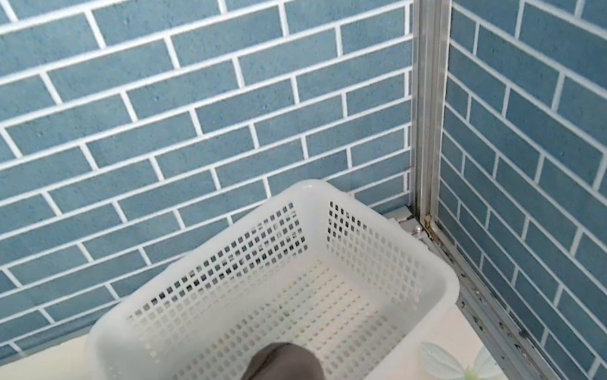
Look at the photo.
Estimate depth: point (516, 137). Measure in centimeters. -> roughly 45.9 centimeters
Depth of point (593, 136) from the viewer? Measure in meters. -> roughly 0.362 meters
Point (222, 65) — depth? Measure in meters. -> roughly 0.488 meters
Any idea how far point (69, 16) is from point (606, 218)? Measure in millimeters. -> roughly 520 millimeters
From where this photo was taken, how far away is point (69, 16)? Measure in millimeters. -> roughly 418 millimeters
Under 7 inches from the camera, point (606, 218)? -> no
